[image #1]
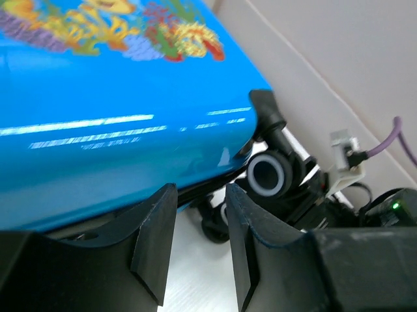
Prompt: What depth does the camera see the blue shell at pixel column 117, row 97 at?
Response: 18.2cm

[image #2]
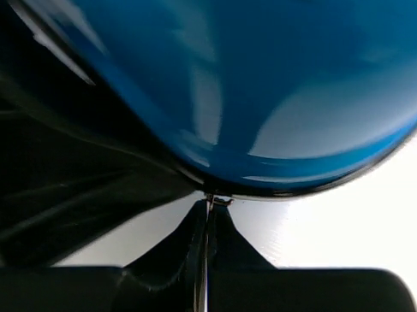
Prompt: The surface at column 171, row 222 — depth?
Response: 23.6cm

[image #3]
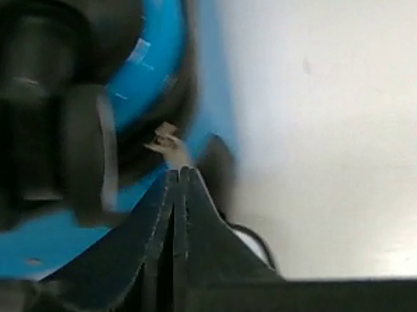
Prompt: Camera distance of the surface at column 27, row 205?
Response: 17.9cm

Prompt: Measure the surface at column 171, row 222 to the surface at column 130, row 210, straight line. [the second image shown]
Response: 11.0cm

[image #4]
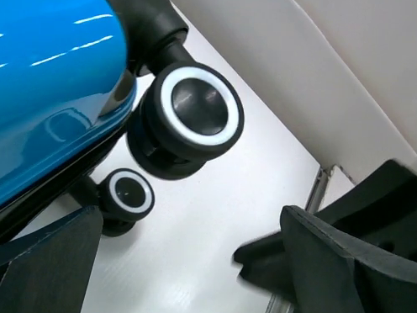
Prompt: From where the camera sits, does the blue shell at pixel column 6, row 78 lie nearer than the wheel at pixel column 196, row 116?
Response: Yes

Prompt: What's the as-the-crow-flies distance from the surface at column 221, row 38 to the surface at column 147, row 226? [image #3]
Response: 34.5cm

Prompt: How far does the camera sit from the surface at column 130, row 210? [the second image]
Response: 12.9cm

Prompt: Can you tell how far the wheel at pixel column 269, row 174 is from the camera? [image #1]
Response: 27.7cm

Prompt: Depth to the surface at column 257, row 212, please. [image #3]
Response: 35.4cm

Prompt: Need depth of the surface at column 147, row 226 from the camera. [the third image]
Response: 10.3cm

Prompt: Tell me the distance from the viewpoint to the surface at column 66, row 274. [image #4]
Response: 11.0cm

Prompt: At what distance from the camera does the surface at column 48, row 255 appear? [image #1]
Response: 3.9cm

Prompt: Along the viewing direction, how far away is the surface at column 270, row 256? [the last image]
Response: 19.6cm

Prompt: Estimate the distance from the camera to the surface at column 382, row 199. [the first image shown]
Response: 28.9cm

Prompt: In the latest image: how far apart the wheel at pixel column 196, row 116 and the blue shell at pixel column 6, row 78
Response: 9.4cm

